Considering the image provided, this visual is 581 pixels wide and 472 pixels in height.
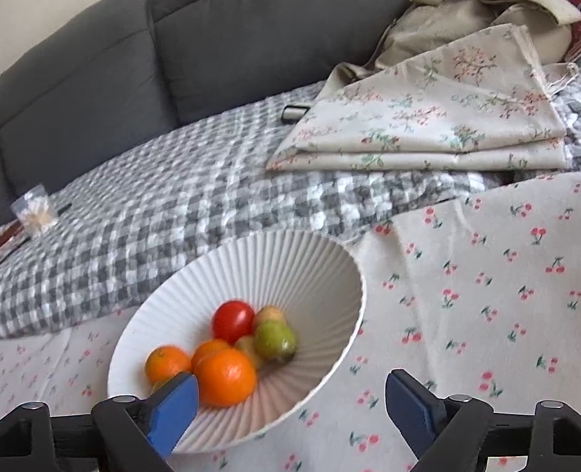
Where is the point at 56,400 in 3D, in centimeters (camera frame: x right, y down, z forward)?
(-24.9, 16.8, 37.0)

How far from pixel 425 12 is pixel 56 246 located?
682 millimetres

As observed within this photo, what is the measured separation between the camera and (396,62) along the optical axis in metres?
0.57

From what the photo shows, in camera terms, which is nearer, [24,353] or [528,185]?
[528,185]

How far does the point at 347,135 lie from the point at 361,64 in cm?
40.8

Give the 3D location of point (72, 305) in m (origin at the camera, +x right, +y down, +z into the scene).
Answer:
(-0.271, 0.081, 0.467)

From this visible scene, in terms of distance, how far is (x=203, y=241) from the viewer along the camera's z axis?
1.420 ft

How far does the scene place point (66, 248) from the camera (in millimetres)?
519

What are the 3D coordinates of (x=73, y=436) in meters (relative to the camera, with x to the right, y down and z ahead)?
(-0.048, 0.043, 0.075)

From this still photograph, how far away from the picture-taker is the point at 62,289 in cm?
48.1

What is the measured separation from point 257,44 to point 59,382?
0.70 metres

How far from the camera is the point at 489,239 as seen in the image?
30.7 centimetres

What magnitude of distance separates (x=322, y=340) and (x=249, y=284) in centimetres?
11.6

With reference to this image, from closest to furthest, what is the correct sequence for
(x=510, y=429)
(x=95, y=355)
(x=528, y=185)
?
1. (x=510, y=429)
2. (x=528, y=185)
3. (x=95, y=355)

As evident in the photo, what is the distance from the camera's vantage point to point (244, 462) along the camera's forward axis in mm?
244

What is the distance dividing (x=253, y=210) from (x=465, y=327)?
24.4cm

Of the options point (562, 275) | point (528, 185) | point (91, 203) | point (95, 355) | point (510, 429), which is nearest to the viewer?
point (510, 429)

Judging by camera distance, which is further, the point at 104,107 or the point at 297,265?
the point at 104,107

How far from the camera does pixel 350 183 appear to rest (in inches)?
15.97

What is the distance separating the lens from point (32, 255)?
564 millimetres

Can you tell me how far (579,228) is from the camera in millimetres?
262

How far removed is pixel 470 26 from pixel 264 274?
44.3 cm
